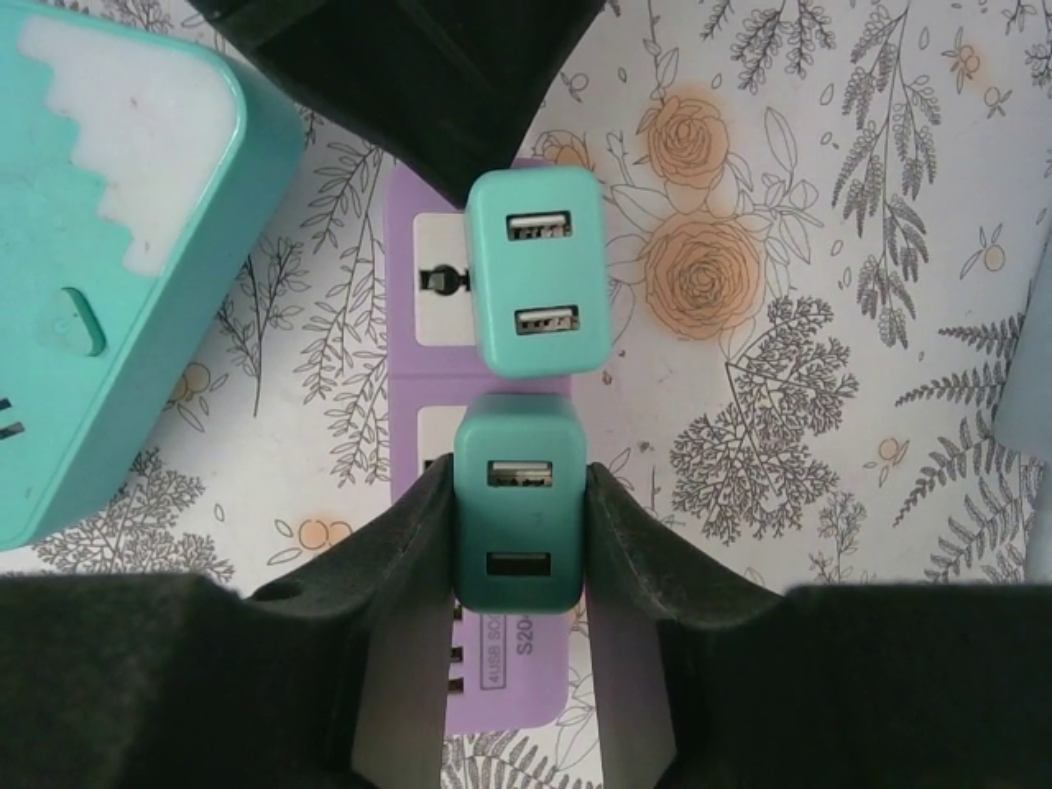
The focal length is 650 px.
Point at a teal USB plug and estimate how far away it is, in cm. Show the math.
Pixel: (535, 221)
Opposite edges: (531, 170), (547, 375)
Size in the image = √((547 - 531)² + (375 - 170)²) = 206 px
Actual size ≈ 3.9 cm
Distance from the camera = focal length · actual size / size in the image = 650 · 3.9 / 206 = 12.3 cm
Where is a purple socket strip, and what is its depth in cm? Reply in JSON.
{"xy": [513, 666], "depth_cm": 18.2}
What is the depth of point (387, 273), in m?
0.16
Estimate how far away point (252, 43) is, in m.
0.09
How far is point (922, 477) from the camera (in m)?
0.23
